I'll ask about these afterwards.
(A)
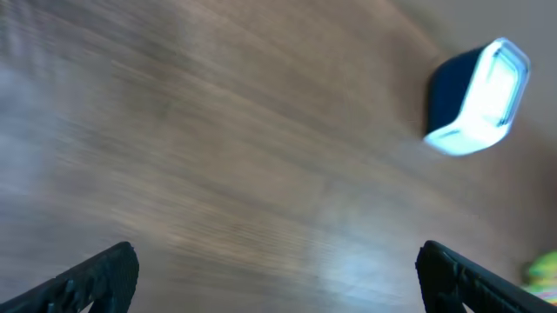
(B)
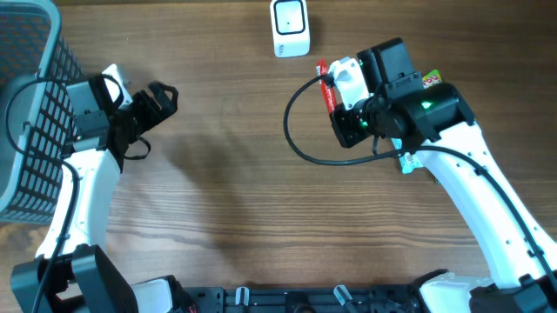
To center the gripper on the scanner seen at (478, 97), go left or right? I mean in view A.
Right

